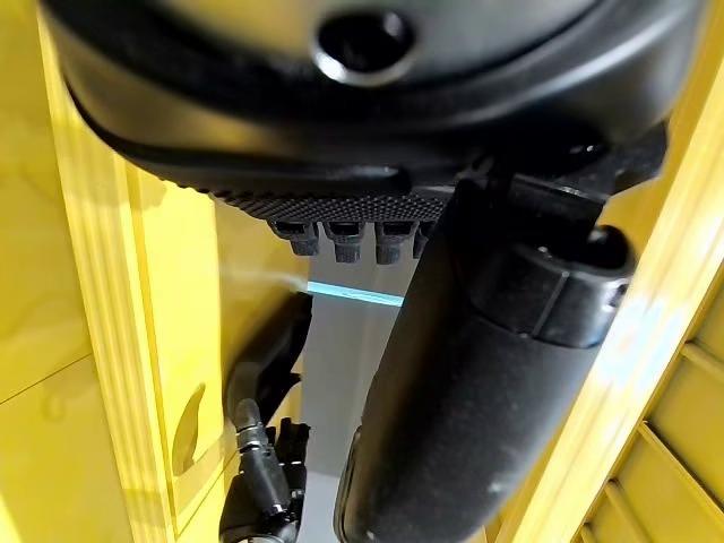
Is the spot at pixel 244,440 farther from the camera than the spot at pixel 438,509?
yep
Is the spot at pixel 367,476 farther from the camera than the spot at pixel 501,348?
yep
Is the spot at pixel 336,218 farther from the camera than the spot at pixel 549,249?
yep
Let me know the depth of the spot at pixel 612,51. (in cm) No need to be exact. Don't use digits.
four centimetres
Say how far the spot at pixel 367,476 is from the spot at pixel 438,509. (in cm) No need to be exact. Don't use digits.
two centimetres
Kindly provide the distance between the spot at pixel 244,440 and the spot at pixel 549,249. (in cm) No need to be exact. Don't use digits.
thirty centimetres
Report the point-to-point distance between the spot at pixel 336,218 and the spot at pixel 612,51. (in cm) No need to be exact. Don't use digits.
six centimetres
